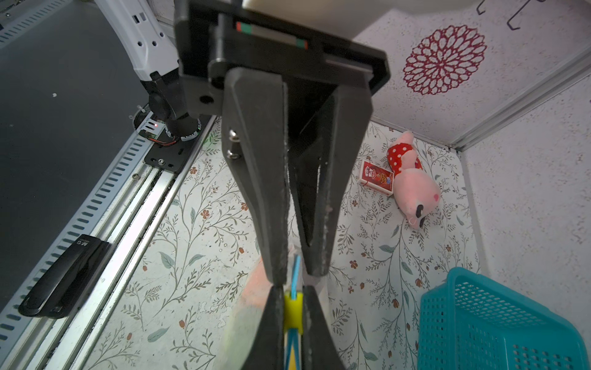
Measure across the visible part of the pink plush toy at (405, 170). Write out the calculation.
Physical size ≈ 16.8 cm
Edge pixels: (393, 145), (427, 214)
Size in the image = √((427 − 393)² + (214 − 145)²) = 77 px
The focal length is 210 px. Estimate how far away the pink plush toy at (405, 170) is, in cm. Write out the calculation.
Distance from the camera = focal length × physical size / size in the image = 210 × 16.8 / 77 = 45.8 cm
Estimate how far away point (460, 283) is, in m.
0.374
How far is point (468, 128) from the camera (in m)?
0.650
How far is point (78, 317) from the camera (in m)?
0.299
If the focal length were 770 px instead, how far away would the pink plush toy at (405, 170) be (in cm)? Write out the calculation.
Distance from the camera = focal length × physical size / size in the image = 770 × 16.8 / 77 = 168.0 cm
